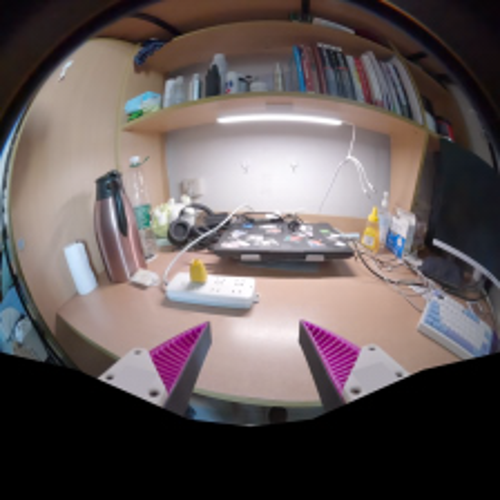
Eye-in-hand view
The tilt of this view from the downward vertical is 66°.
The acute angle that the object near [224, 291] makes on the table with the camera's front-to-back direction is 82°.
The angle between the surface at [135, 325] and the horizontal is 0°.
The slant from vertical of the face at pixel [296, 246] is 88°.
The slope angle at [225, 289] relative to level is 2°.
